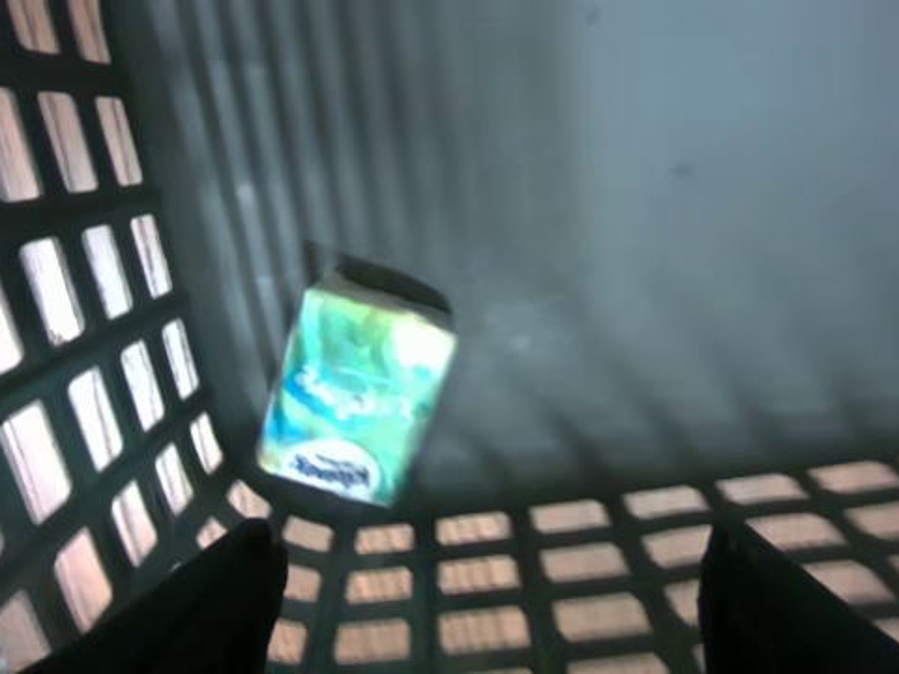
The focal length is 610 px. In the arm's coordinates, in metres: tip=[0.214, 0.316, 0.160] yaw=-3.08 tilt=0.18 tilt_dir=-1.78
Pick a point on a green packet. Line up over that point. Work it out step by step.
Green packet: pixel (369, 352)
Where the gripper would land: (442, 344)
Gap right in the picture ≈ -0.024 m
Gap up in the picture ≈ -0.004 m
Picture right, in the arm's axes = (cos(yaw), sin(yaw)) = (cos(-3.08), sin(-3.08)) = (-0.998, -0.062)
Picture up, in the arm's axes = (-sin(yaw), cos(yaw)) = (0.062, -0.998)
Move = gap right * picture right + gap up * picture up = -0.024 * (-0.998, -0.062) + (-0.004) * (0.062, -0.998) = (0.024, 0.005) m
Goal = tip + move = (0.214, 0.316) + (0.024, 0.005) = (0.238, 0.321) m
Length of the move = sqrt(0.024^2 + 0.005^2) = 0.025 m
Lined up before moving (within 0.02 m)? 0.025 >= 0.02, so no
